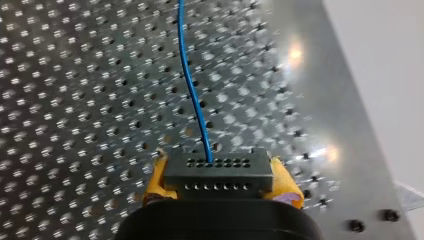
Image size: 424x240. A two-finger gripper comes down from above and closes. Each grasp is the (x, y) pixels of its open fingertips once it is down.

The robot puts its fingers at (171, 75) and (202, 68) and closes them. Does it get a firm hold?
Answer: Yes

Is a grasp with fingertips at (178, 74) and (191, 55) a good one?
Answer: No

